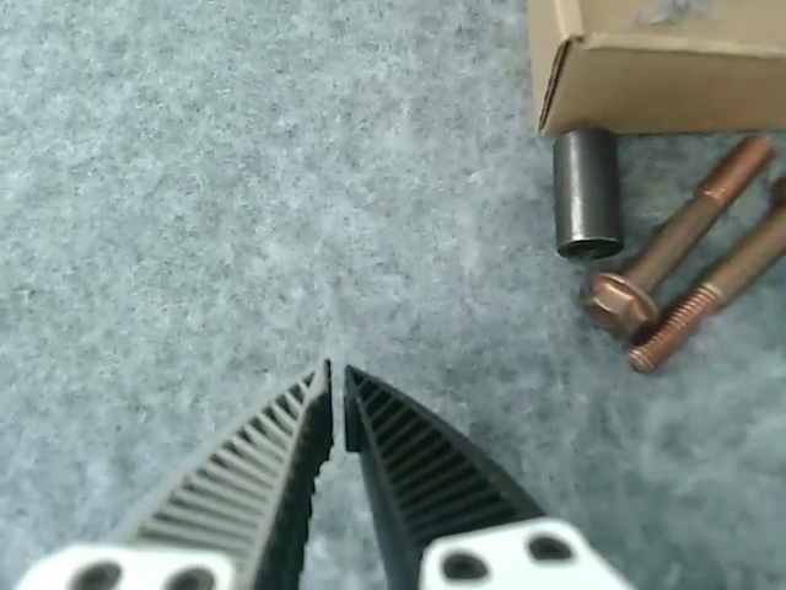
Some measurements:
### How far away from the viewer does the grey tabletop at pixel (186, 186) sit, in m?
about 0.18 m

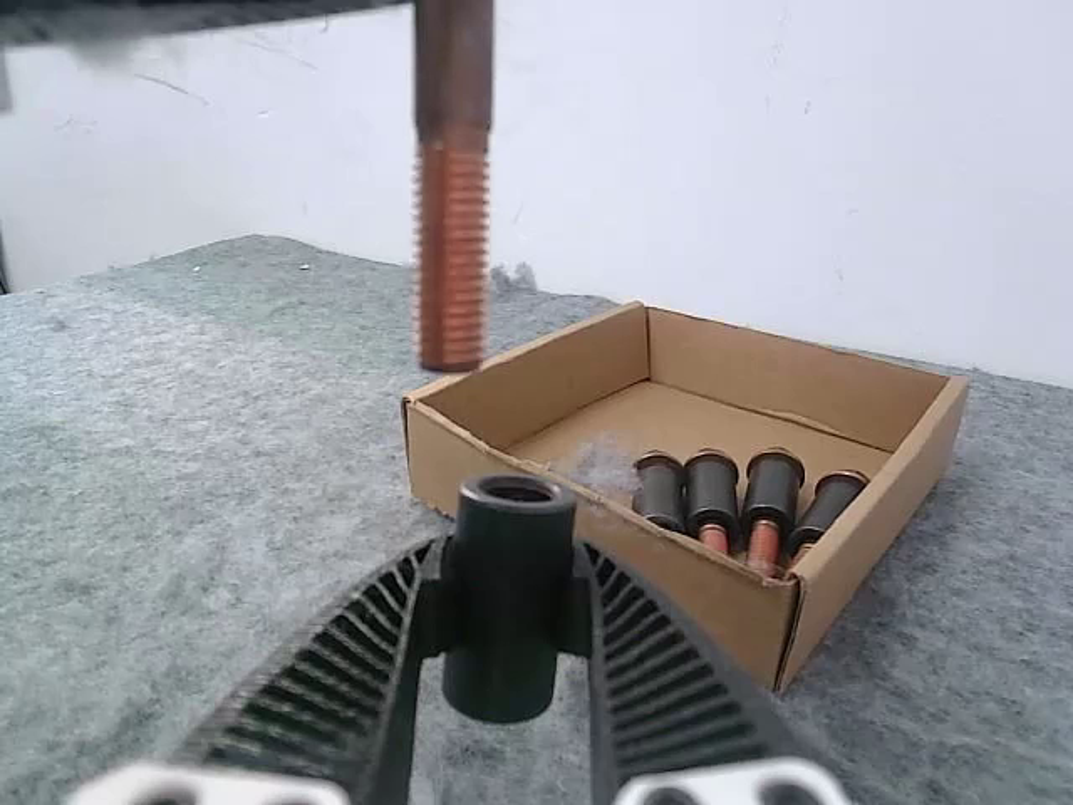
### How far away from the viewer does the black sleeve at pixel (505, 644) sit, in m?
about 0.12 m

